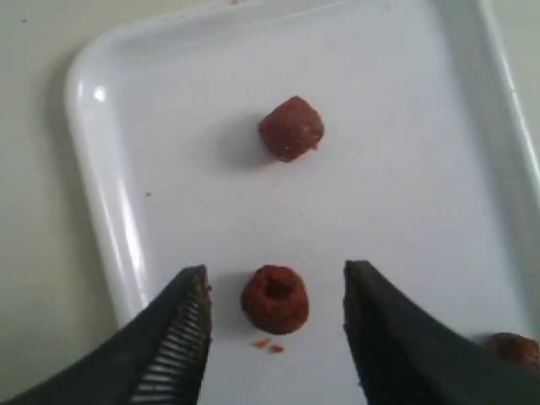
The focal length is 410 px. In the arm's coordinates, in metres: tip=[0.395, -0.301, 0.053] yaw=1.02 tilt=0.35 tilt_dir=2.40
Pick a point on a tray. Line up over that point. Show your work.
Tray: at (418, 183)
Spot straight below the gripper: (260, 250)
Gap right in the image ≈ 0.074 m
Gap up in the image ≈ 0.031 m
Image right, in the arm's axes = (cos(yaw), sin(yaw)) = (cos(1.02), sin(1.02)) = (0.523, 0.852)
Image up, in the arm's axes = (-sin(yaw), cos(yaw)) = (-0.852, 0.523)
Move = gap right × image right + gap up × image up = 0.074 × (0.523, 0.852) + 0.031 × (-0.852, 0.523) = (0.012, 0.079) m
New position = tip + move = (0.395, -0.301) + (0.012, 0.079) = (0.407, -0.222) m
Distance to move = √(0.012² + 0.079²) = 0.080 m
Already lined up (within 0.02 m)? 0.080 ≥ 0.02, so no
